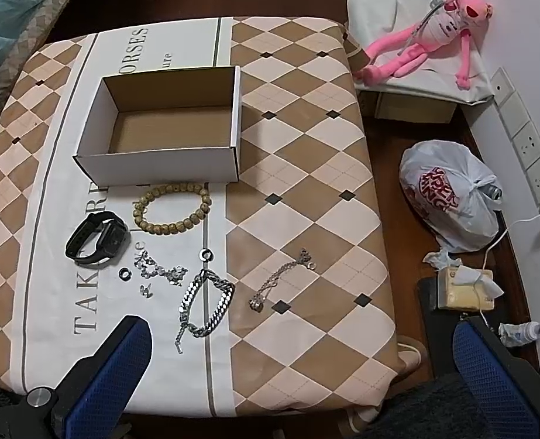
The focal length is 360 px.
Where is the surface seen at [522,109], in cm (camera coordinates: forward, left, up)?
(65.8, -58.3, 25.9)

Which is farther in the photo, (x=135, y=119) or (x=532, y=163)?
(x=532, y=163)

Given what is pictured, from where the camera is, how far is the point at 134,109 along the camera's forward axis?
0.45 metres

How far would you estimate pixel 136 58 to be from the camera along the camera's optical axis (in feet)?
1.65

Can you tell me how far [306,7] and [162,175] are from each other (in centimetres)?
120.8

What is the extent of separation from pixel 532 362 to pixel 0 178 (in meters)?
1.13

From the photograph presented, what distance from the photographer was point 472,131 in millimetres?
887

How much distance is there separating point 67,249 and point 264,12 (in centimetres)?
123.0

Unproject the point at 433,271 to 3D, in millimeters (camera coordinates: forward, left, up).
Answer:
(816, -401, -129)

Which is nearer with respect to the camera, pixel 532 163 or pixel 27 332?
pixel 27 332

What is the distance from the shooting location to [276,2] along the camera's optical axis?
4.180ft

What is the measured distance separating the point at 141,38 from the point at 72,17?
117.4 centimetres

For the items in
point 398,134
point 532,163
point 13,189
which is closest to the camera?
point 13,189

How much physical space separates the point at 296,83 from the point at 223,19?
0.650 ft

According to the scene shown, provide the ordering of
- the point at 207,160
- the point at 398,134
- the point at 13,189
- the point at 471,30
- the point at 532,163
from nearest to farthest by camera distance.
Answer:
the point at 207,160 < the point at 13,189 < the point at 532,163 < the point at 471,30 < the point at 398,134

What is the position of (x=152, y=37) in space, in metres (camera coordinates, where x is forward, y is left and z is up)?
(0.522, 0.201, 0.299)

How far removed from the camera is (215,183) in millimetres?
412

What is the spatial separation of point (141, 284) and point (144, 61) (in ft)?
1.13

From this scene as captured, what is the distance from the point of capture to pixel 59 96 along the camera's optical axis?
47.3 cm

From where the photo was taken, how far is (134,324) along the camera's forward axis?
0.339 feet

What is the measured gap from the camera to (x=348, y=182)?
0.41 metres

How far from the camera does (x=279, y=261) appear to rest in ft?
1.23

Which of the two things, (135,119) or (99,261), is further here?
(135,119)
